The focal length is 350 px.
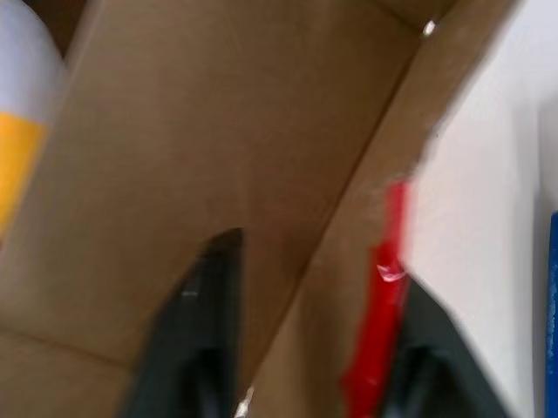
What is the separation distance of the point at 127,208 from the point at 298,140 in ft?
0.193

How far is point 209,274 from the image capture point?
0.237 feet

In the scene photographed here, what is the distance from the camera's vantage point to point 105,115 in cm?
10.6

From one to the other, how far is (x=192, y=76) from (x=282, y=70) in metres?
0.030

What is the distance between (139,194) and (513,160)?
5.93 inches

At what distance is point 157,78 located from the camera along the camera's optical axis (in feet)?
0.353

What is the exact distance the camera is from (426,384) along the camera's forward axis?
63 mm

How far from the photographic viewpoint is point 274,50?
0.379 feet

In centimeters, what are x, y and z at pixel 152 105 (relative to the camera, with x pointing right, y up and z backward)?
(-3.8, 3.2, -10.8)

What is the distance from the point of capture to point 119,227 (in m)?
0.099

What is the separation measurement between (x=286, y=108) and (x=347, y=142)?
24mm

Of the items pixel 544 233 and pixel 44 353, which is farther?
pixel 544 233

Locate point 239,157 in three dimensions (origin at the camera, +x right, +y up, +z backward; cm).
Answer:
(-1.1, 1.7, -11.4)

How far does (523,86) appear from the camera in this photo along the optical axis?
0.474ft

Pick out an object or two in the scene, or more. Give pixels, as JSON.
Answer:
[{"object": "bright red strip", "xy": [384, 288]}]

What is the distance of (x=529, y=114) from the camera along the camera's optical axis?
0.476 feet

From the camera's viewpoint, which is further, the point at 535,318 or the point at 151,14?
the point at 535,318
